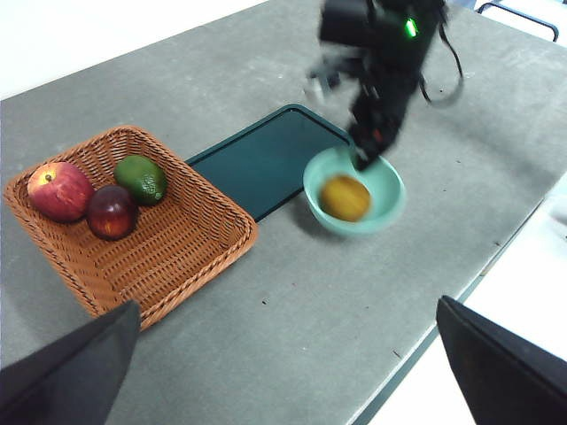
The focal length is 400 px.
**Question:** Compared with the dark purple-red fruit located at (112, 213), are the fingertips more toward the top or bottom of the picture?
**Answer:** Bottom.

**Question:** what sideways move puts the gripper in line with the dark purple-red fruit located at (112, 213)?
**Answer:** Left: 215 millimetres.

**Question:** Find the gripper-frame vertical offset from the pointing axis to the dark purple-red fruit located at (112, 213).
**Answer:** Down: 100 millimetres.

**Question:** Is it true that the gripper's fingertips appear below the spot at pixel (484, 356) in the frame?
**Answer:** No.

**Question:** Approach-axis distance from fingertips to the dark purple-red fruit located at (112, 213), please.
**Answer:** About 348 millimetres.

